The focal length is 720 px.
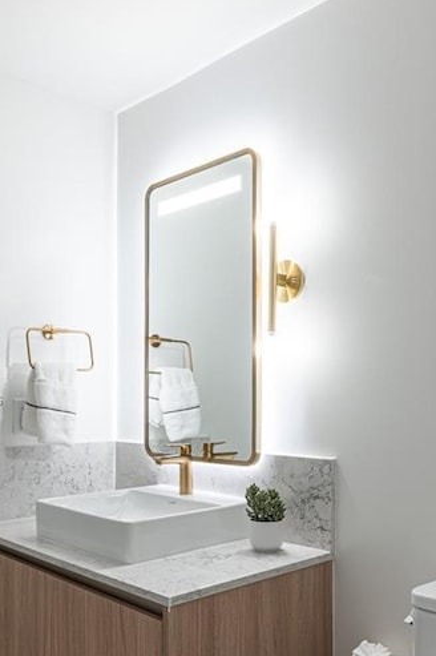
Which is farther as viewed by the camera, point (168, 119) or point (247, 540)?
point (168, 119)

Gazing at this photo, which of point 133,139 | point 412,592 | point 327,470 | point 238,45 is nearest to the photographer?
point 412,592

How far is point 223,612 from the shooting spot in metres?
1.67

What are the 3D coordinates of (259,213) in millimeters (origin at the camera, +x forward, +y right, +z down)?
(2255, 132, -347)

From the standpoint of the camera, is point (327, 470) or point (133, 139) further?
point (133, 139)

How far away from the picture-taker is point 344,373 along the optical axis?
77.9 inches

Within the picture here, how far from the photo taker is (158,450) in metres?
2.56

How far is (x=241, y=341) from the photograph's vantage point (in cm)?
227

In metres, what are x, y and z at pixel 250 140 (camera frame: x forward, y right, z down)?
(2.34, 0.11, -0.59)

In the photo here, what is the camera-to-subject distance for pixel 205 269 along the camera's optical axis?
7.97 ft

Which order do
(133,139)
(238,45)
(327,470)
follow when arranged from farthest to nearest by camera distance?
1. (133,139)
2. (238,45)
3. (327,470)

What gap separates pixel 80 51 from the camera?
2465mm

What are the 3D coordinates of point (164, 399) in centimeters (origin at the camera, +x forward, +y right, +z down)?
(254, -19, 26)

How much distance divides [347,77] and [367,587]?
1.40m

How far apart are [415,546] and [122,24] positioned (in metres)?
1.75

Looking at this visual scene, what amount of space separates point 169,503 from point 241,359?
21.4 inches

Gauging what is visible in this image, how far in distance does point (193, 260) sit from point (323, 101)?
0.68 metres

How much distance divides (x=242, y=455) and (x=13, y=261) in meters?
1.08

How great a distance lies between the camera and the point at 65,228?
108 inches

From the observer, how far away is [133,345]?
277 centimetres

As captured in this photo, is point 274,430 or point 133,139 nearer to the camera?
point 274,430

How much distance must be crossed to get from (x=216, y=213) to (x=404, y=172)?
2.35 ft

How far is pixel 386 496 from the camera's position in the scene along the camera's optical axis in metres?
1.84
